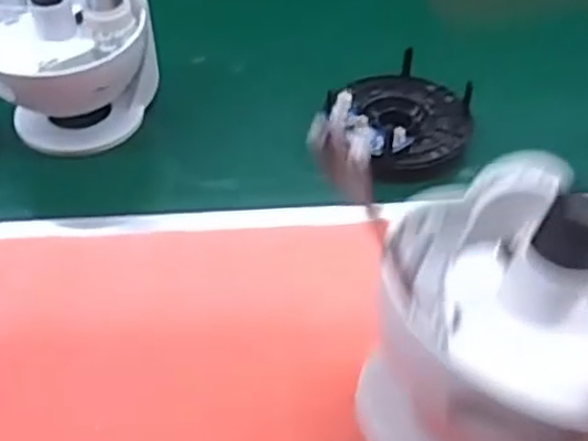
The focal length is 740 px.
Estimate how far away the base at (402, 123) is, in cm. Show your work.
Edge pixels: (408, 48), (408, 183)
Real size ≈ 9.4 cm
Size in pixels = 183 - 48 = 135 px
Distance = focal length * real size / size in pixels = 740 * 9.4 / 135 = 51.5 cm
